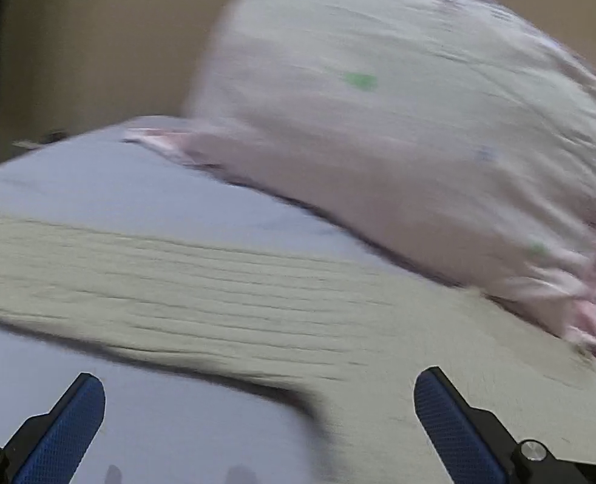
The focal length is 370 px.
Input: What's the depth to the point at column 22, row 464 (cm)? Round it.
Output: 5 cm
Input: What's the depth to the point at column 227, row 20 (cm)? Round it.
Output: 37 cm
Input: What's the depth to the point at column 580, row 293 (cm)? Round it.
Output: 33 cm
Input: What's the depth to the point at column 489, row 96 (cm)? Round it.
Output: 30 cm
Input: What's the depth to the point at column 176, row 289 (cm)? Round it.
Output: 23 cm
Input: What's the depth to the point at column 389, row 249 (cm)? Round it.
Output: 34 cm
